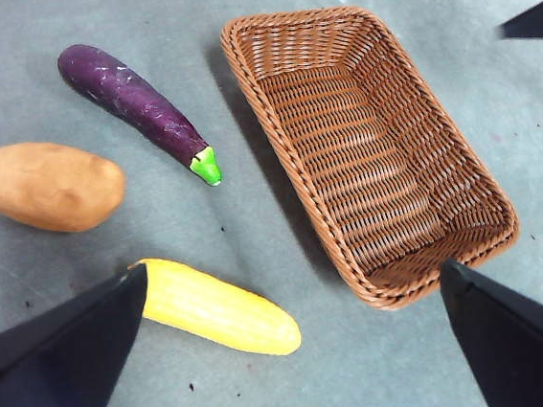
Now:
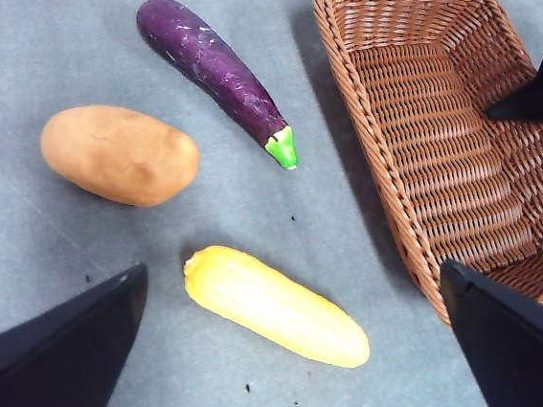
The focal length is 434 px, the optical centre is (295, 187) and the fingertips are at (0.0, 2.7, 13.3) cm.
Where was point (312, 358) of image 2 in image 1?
[249, 351]
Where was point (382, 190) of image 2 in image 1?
[296, 192]
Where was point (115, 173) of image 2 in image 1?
[44, 201]
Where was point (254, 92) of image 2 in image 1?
[173, 119]
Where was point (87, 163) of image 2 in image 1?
[16, 194]
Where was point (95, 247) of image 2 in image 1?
[33, 275]
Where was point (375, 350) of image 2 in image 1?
[309, 337]
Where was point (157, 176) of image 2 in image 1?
[84, 200]
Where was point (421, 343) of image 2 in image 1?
[351, 326]
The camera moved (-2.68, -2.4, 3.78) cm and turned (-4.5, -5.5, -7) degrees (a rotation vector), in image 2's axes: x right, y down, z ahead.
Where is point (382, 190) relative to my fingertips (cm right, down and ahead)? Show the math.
Same point in image 1: (296, 192)
Lens distortion: small
With the camera's turn undone = (296, 192) rotated by (4.5, 5.5, 7) degrees = (339, 161)
Disparity in x = 339 - 382 = -43 px
Pixels from centre = 339 - 295 = 44 px
Depth = (focal length · move right - pixels from centre · move ahead) / disparity = (434 · (-2.68) - 44 · 3.78) / (-43) = (-1163.12 - 166.32) / (-43) = -1329.44 / (-43) = 30.9 cm
Right of the camera = (x - centre x) · depth / focal length = (382 - 295) · 30.9 / 434 = 6.2 cm
Down from the camera = (y - centre y) · depth / focal length = (190 - 187) · 30.9 / 434 = 0.2 cm
Offset = (right, down, depth) - fingertips = (6.2, 0.2, 30.9) - (0.0, 2.7, 13.3) = (6.2, -2.5, 17.6) cm
Between the fingers? no
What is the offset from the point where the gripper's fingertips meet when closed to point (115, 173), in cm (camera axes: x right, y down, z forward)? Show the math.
Same point in image 1: (44, 201)
Lens distortion: small
With the camera's turn undone = (44, 201) rotated by (4.5, 5.5, 7) degrees = (98, 140)
Disparity in y = 140 - 173 = -33 px
Pixels from centre = 140 - 187 = -47 px
Depth = (focal length · move down - pixels from centre · move ahead) / disparity = (434 · (-2.4) - (-47) · 3.78) / (-33) = (-1041.6 - (-177.66)) / (-33) = -863.94 / (-33) = 26.2 cm
Right of the camera = (x - centre x) · depth / focal length = (115 - 295) · 26.2 / 434 = -10.9 cm
Down from the camera = (y - centre y) · depth / focal length = (173 - 187) · 26.2 / 434 = -0.8 cm
Offset = (right, down, depth) - fingertips = (-10.9, -0.8, 26.2) - (0.0, 2.7, 13.3) = (-10.9, -3.5, 12.9) cm
Between the fingers? no
